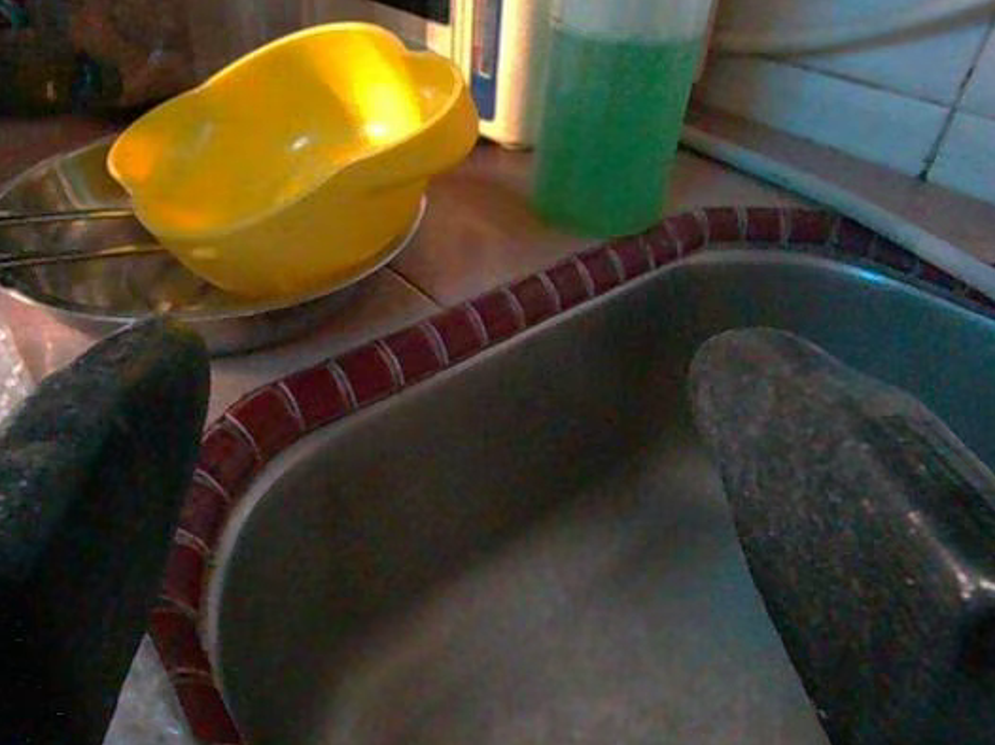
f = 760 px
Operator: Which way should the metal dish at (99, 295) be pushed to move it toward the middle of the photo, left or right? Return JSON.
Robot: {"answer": "right"}
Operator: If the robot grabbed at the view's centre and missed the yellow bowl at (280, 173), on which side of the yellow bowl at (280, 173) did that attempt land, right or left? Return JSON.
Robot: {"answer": "right"}
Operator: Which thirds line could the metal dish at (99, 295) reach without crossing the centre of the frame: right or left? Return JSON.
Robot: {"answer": "left"}
